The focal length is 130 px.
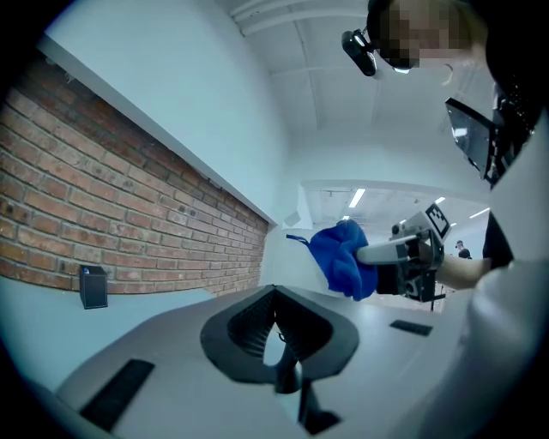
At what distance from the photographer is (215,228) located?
2.782ft

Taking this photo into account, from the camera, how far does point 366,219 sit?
204.94 inches

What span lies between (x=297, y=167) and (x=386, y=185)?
1412mm

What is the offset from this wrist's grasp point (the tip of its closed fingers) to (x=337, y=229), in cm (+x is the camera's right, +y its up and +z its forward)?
(9.2, 4.1, 8.1)

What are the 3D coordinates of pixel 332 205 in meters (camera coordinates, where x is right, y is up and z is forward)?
(2.247, 0.610, 4.682)

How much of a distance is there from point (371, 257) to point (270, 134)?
1.518 meters

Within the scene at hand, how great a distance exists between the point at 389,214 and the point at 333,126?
456.2 centimetres

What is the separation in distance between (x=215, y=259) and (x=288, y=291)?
894mm

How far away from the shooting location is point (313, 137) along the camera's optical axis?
6.501ft

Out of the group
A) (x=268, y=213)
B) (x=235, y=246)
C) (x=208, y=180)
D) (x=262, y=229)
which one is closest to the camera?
(x=208, y=180)

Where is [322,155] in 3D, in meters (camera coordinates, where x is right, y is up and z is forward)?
(0.769, 1.026, 1.823)

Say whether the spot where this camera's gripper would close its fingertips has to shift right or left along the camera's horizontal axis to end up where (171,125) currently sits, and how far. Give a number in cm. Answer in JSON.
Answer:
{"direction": "left", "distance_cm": 42.0}

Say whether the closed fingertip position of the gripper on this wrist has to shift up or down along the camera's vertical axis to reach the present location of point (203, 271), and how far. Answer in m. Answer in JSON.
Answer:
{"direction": "down", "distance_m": 0.272}

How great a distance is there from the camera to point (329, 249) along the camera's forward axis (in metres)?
0.184

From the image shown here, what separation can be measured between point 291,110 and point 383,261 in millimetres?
2392

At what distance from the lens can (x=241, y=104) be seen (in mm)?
755

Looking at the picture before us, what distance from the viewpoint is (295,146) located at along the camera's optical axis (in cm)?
202.3

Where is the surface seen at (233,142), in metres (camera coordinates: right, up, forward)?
(-0.259, 0.513, 0.750)

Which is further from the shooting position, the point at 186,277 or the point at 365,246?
the point at 186,277

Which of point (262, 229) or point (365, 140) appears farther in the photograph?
point (365, 140)

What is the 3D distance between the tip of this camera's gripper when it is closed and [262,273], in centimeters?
156.3

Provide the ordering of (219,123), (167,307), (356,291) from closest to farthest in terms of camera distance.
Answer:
(356,291) < (167,307) < (219,123)

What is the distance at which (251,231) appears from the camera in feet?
4.275

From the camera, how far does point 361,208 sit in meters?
4.411

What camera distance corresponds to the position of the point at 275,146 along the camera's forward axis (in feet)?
4.712

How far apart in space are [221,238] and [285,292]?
0.904 m

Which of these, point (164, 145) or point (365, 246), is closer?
point (365, 246)
